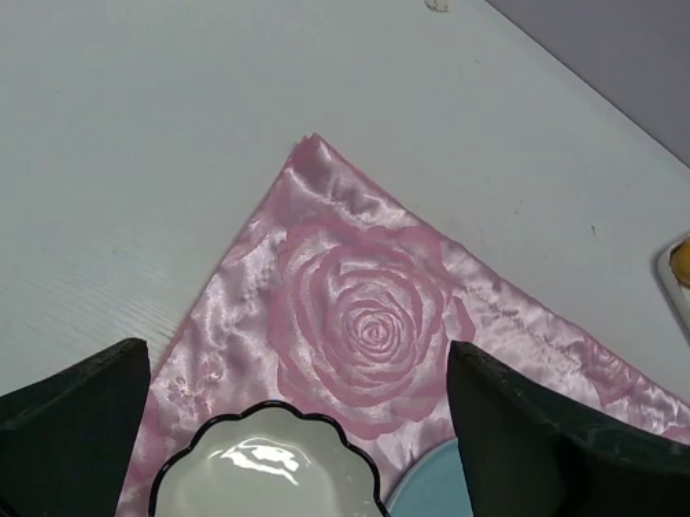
depth of the spot at (401, 435)
A. 65.6 cm
B. 36.4 cm
C. 118.1 cm
D. 20.2 cm
B
Determine whether the spot at (54, 362) is located at a distance greater than 60 cm from the camera.
A. Yes
B. No
B
What is the depth value of the spot at (405, 192)?
A. 44.3 cm
B. 22.9 cm
A
farther from camera: the spot at (87, 394) or the spot at (461, 221)?
A. the spot at (461, 221)
B. the spot at (87, 394)
A
